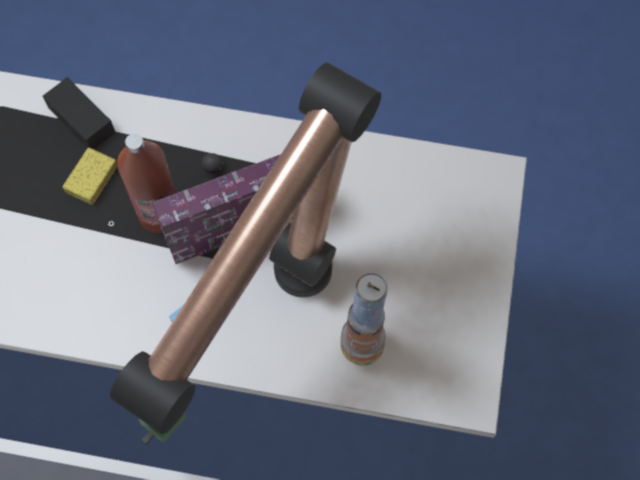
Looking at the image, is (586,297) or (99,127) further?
(586,297)

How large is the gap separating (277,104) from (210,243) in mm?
1252

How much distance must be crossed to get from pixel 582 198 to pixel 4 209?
1764 mm

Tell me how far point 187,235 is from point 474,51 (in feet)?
5.42

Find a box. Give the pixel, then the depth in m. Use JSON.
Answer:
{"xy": [79, 114], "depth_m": 1.995}

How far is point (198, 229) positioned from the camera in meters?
1.82

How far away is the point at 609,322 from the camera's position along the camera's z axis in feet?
9.20

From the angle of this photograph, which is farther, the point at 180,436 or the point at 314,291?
the point at 180,436

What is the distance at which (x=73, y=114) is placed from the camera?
1995mm

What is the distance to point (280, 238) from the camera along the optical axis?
1.81 meters

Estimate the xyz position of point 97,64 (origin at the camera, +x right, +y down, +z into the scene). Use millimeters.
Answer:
(-727, -573, 3124)

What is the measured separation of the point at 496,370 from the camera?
1850 mm

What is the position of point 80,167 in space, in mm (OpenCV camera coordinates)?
(-493, -149, 1969)

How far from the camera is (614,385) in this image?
273.2 centimetres

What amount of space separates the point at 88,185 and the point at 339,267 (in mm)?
539

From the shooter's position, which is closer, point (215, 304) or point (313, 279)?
point (215, 304)

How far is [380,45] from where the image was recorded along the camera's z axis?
316.1 centimetres

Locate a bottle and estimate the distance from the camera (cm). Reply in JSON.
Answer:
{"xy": [145, 178], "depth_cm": 173.3}

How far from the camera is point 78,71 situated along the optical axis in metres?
3.11
